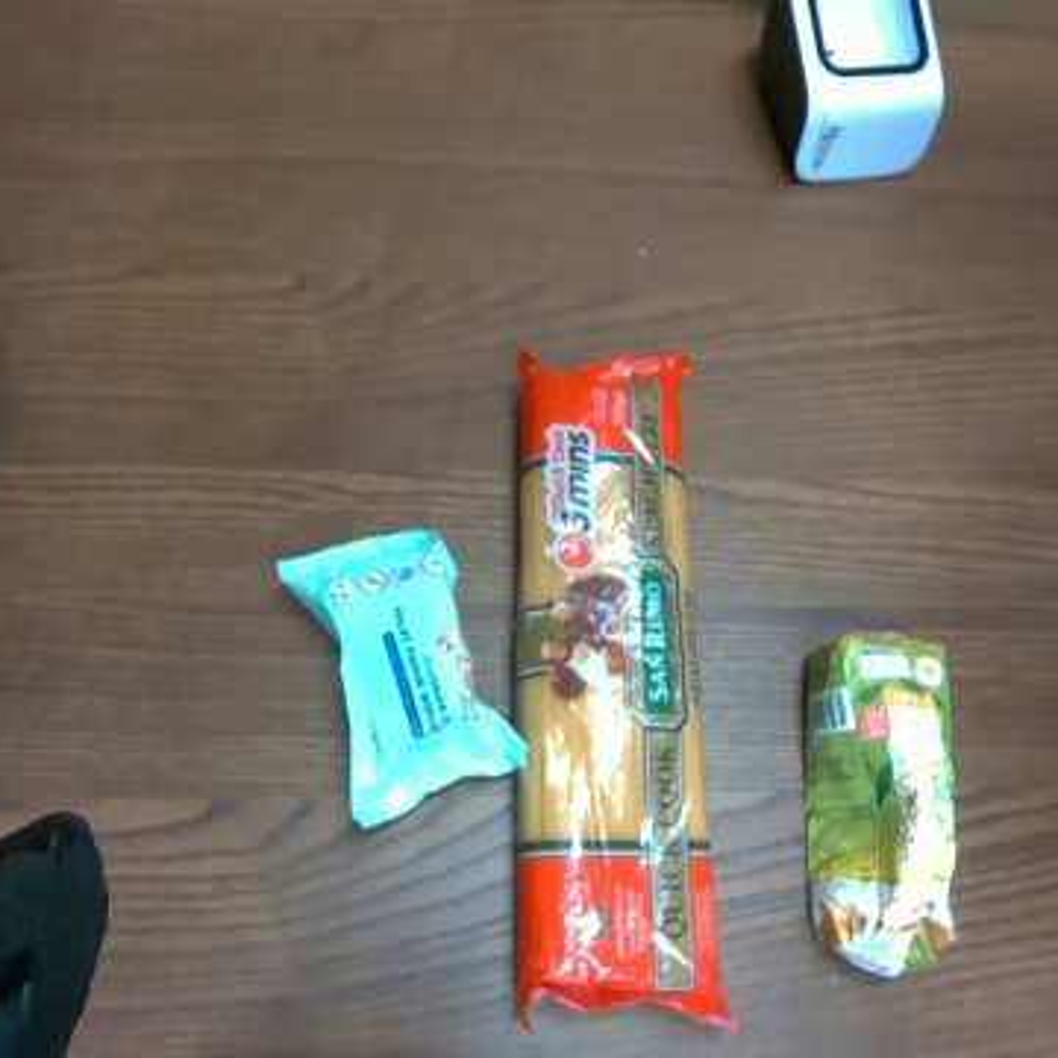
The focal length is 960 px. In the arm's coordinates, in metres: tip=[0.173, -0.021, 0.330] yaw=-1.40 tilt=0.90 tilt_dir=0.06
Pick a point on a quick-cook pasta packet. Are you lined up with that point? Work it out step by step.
Quick-cook pasta packet: pixel (618, 900)
Spot straight below the gripper: (472, 944)
Error right in the picture ≈ 0.057 m
Error up in the picture ≈ 0.017 m
Picture right, in the arm's axes = (cos(yaw), sin(yaw)) = (cos(-1.40), sin(-1.40)) = (0.170, -0.985)
Picture up, in the arm's axes = (-sin(yaw), cos(yaw)) = (0.985, 0.170)
Move = error right * picture right + error up * picture up = 0.057 * (0.170, -0.985) + 0.017 * (0.985, 0.170) = (0.026, -0.053) m
New position = tip + move = (0.173, -0.021) + (0.026, -0.053) = (0.199, -0.074) m
Length of the move = sqrt(0.026^2 + (-0.053)^2) = 0.059 m
Lined up (within 0.02 m)? 0.059 >= 0.02, so no
